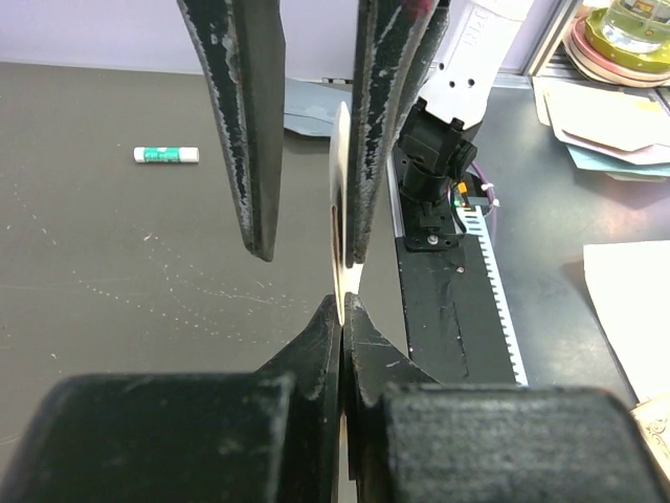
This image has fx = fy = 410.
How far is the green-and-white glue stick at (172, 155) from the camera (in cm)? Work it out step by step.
Real size ≈ 8.4 cm
Edge pixels: (134, 155), (198, 155)
Apparent size = 198 - 134 = 64 px
Distance = focal length · real size / apparent size = 410 · 8.4 / 64 = 53.8 cm
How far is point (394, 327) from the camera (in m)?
0.471
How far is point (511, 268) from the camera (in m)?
0.526
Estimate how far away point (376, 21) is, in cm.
7.0
